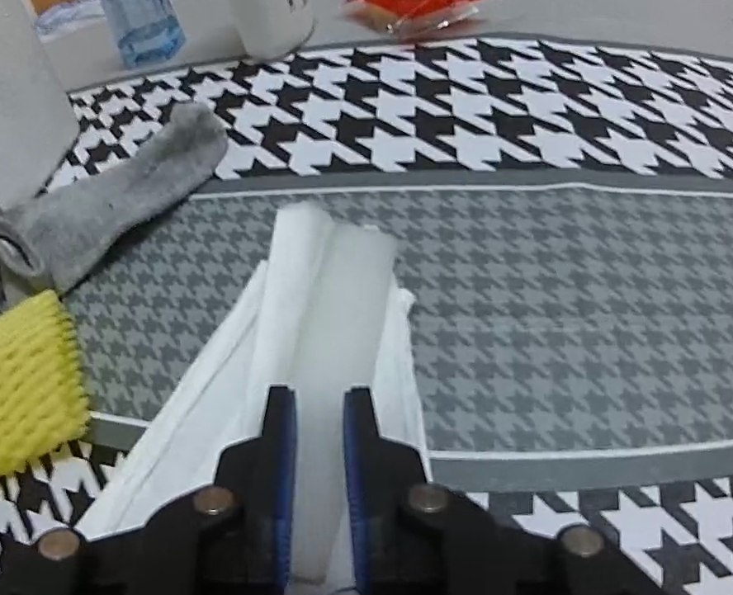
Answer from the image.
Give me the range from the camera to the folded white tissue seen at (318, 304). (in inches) 5.8 inches
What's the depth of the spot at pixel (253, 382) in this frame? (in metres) 0.137 metres
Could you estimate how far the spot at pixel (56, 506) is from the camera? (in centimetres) 13.0 centimetres
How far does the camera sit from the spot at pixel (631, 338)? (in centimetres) 14.3 centimetres
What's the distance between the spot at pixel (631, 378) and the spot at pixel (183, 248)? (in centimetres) 16.7 centimetres
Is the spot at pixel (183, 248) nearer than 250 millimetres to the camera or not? yes
